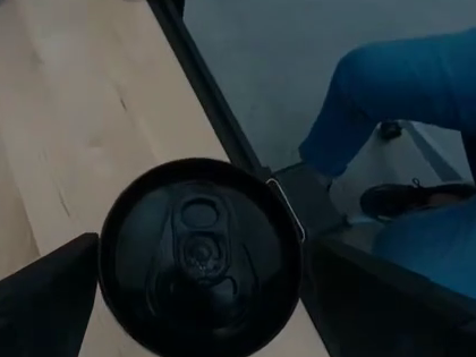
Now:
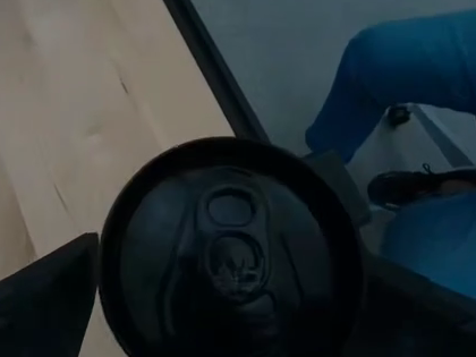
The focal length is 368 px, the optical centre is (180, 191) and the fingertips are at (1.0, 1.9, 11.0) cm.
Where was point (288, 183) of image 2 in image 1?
[248, 194]
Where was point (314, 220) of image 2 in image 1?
[269, 224]
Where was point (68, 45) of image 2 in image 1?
[73, 66]
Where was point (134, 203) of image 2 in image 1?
[126, 209]
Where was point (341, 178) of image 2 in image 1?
[302, 192]
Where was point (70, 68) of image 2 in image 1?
[74, 87]
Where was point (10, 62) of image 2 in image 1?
[19, 80]
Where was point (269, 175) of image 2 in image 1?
[232, 188]
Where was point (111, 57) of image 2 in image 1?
[112, 78]
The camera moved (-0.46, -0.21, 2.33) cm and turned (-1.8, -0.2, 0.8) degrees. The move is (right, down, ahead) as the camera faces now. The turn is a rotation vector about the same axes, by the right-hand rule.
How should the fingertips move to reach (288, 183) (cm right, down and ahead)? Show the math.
Same point in image 1: (248, 194)
Lens distortion: small
Without the rotation = (248, 194) rotated by (1.8, 0.2, -0.8) degrees = (249, 181)
Parallax in x = 249 - 288 = -39 px
Pixels from centre = 249 - 180 = 69 px
Depth = (focal length × move right - pixels from centre × move ahead) / parallax = (368 × (-0.46) - 69 × 2.33) / (-39) = (-169.28 - 160.77) / (-39) = -330.05 / (-39) = 8.5 cm
Right of the camera = (x - centre x) × depth / focal length = (288 - 180) × 8.5 / 368 = 2.5 cm
Down from the camera = (y - centre y) × depth / focal length = (183 - 191) × 8.5 / 368 = -0.2 cm
From the fingertips = (right, down, depth) - fingertips = (2.5, -0.2, 8.5) - (1.0, 1.9, 11.0) = (1.5, -2.1, -2.5) cm
Between the fingers? no
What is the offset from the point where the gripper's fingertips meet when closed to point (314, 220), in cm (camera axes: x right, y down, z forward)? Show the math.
Same point in image 1: (269, 224)
Lens distortion: small
Without the rotation = (269, 224) rotated by (1.8, 0.2, -0.8) degrees = (271, 211)
Parallax in x = 271 - 314 = -43 px
Pixels from centre = 271 - 180 = 91 px
Depth = (focal length × move right - pixels from centre × move ahead) / parallax = (368 × (-0.46) - 91 × 2.33) / (-43) = (-169.28 - 212.03) / (-43) = -381.31 / (-43) = 8.9 cm
Right of the camera = (x - centre x) × depth / focal length = (314 - 180) × 8.9 / 368 = 3.2 cm
Down from the camera = (y - centre y) × depth / focal length = (220 - 191) × 8.9 / 368 = 0.7 cm
From the fingertips = (right, down, depth) - fingertips = (3.2, 0.7, 8.9) - (1.0, 1.9, 11.0) = (2.2, -1.2, -2.1) cm
Between the fingers? no
